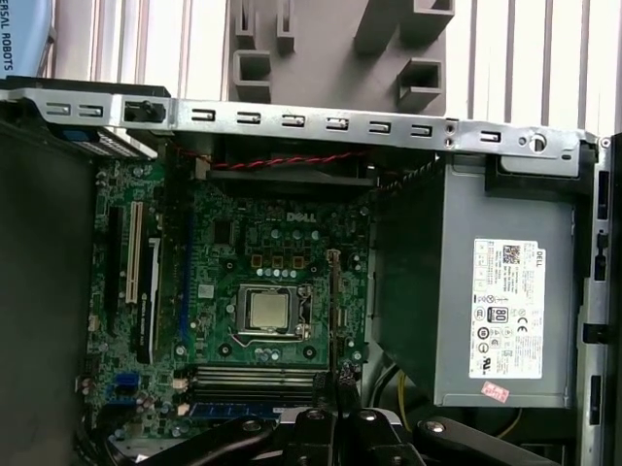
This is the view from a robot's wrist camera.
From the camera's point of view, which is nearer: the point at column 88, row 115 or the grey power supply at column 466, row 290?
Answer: point at column 88, row 115
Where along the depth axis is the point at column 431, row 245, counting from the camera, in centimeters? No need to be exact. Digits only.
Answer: 23
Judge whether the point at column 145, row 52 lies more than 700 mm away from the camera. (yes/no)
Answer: no
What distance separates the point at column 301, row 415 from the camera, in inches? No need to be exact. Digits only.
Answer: 4
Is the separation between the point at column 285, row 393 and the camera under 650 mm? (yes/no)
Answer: yes
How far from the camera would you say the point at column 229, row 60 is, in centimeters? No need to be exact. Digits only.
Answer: 35
